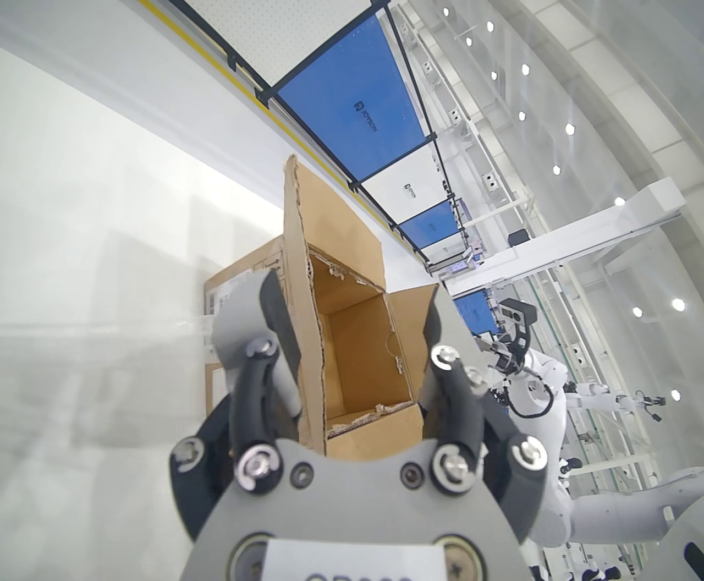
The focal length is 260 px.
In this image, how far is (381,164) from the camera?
118.10 inches

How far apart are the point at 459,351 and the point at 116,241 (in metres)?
0.386

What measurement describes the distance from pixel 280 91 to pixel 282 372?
8.698 feet

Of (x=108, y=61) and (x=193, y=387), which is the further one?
(x=108, y=61)

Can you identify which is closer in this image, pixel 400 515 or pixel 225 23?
pixel 400 515

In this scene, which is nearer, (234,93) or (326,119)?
(234,93)

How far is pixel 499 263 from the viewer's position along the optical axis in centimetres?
469.8

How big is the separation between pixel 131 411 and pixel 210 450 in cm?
27.5

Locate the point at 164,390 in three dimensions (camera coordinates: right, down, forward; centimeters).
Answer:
(-21.8, 11.2, 28.5)

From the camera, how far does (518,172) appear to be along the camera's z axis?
545.7 centimetres

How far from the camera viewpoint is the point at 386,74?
210.9 centimetres

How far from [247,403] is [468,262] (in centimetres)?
551.6

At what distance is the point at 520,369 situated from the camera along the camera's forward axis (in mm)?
510

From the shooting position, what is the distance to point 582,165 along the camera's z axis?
4.451 meters

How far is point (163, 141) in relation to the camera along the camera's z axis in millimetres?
395

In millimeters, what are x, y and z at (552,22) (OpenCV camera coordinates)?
(3221, -4456, 3832)

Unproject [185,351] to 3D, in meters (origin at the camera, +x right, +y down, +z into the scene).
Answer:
(-0.215, 0.076, 0.320)

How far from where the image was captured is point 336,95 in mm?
2189

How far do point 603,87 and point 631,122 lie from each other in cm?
72.7

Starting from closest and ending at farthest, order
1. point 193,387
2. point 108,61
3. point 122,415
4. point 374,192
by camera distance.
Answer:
point 122,415 < point 193,387 < point 108,61 < point 374,192

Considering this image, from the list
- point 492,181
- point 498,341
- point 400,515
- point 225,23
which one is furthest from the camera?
point 492,181

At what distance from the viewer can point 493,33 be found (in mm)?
4698

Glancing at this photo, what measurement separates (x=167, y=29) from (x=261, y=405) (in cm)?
231.4
